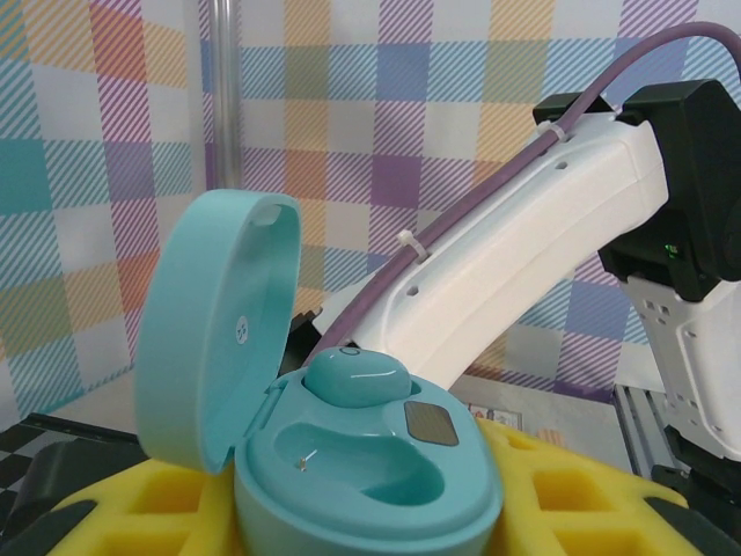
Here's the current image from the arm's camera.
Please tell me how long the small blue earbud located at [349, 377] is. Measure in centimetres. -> Somewhere around 1.9 cm.
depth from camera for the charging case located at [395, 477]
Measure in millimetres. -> 67 mm.
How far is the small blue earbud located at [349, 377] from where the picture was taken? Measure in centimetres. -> The depth is 7.8 cm.
